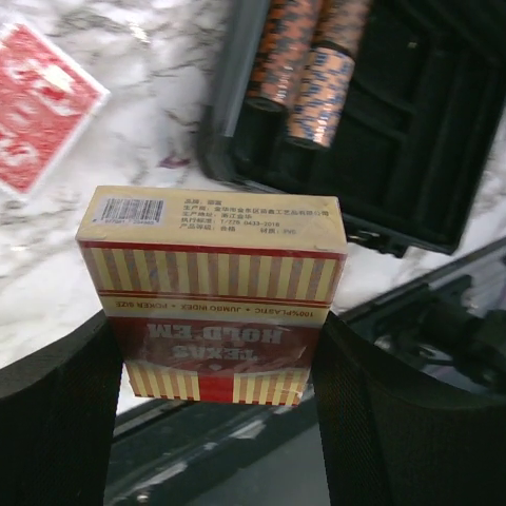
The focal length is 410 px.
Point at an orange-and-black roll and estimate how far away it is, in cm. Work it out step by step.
Pixel: (314, 116)
Opposite edges: (300, 92), (342, 106)
Size in pixels = √((342 − 300)² + (106 − 92)²) = 44 px
Physical size ≈ 3.5 cm
Depth = focal length × physical size ÷ size in pixels = 410 × 3.5 ÷ 44 = 32.6 cm
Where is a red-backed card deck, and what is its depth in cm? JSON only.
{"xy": [24, 102], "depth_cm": 24.1}
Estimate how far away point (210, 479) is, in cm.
45.4
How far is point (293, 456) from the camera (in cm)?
52.1
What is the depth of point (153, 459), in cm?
40.8
